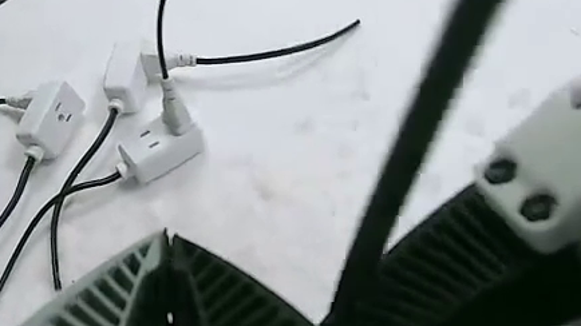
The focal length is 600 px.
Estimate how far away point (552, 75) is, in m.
0.366
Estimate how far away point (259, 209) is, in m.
0.346
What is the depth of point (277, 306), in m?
0.105
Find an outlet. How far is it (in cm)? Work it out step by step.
Pixel: (52, 116)
Edges: (29, 105), (74, 131)
Size in the image = √((74 − 29)² + (131 − 105)²) = 52 px
True size ≈ 3.4 cm
Distance = focal length × true size / size in the image = 600 × 3.4 / 52 = 39.2 cm
